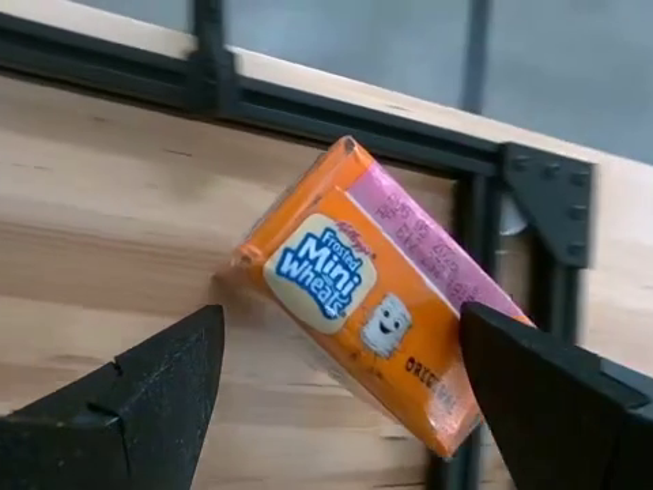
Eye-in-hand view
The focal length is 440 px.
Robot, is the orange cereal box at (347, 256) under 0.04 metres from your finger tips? Yes.
